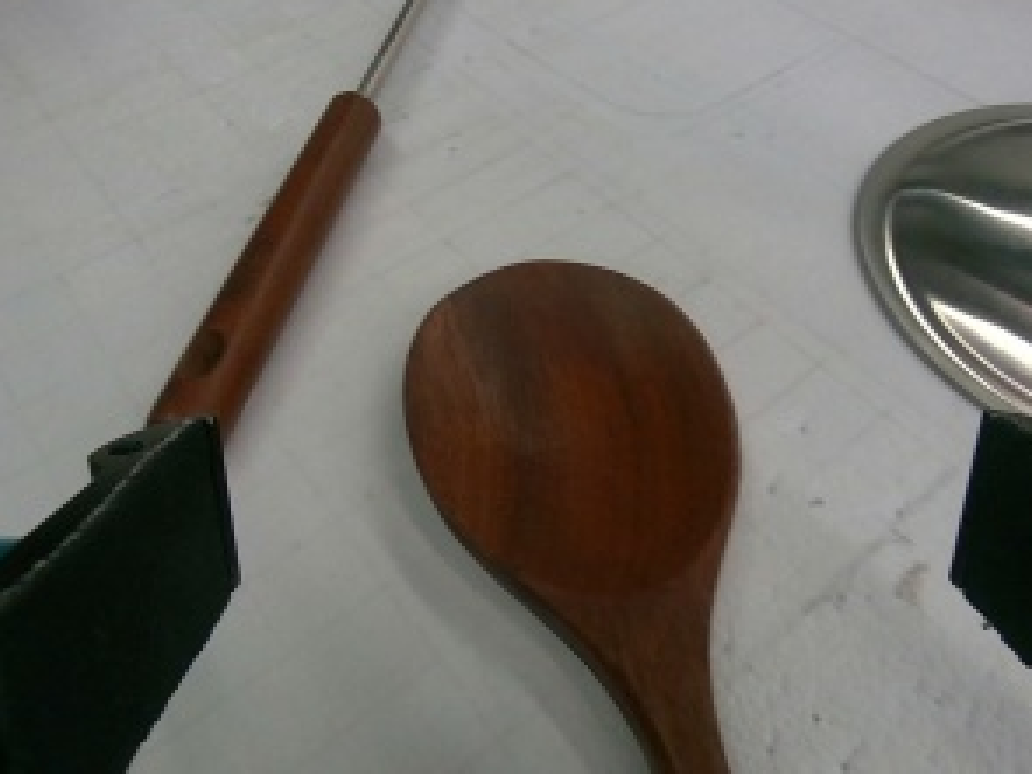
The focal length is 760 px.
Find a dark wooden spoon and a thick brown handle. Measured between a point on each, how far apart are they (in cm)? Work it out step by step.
Dark wooden spoon: at (564, 390), depth ≈ 17.4 cm
Thick brown handle: at (229, 348), depth ≈ 17.6 cm
Difference across the image ≈ 7.8 cm
Depth difference = 17.6 − 17.4 = 0.2 cm
Straight-line distance = √(difference across the image² + depth difference²) = √(7.8² + 0.2²) = 7.8 cm
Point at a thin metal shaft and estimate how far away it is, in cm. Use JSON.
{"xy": [372, 75], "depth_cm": 24.3}
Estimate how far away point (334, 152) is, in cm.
21.4
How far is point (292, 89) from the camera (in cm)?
26.5
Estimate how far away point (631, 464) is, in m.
0.161
